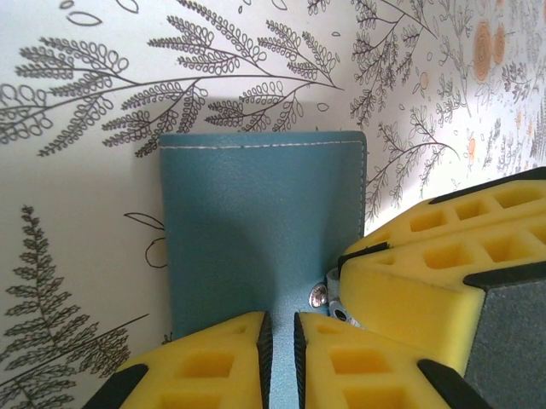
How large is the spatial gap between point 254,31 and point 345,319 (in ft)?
0.303

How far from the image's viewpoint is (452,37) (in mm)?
194

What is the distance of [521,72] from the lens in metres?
0.312

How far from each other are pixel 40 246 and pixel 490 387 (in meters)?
0.102

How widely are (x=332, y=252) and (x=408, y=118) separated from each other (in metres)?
0.097

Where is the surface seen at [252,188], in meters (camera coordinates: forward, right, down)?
(0.086, -0.006, -0.004)

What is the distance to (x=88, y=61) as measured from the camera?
0.069 m

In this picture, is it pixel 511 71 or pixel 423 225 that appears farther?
pixel 511 71

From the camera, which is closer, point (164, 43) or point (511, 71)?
point (164, 43)

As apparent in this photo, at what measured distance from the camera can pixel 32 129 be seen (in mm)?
64

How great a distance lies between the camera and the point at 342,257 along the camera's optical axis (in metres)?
0.099

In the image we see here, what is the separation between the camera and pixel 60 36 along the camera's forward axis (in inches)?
2.55

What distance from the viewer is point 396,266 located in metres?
0.084

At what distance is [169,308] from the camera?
89 mm

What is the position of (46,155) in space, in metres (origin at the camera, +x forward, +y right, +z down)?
(0.066, -0.046, -0.010)

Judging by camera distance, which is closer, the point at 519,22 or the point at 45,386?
the point at 45,386

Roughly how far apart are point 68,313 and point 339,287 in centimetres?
7.1
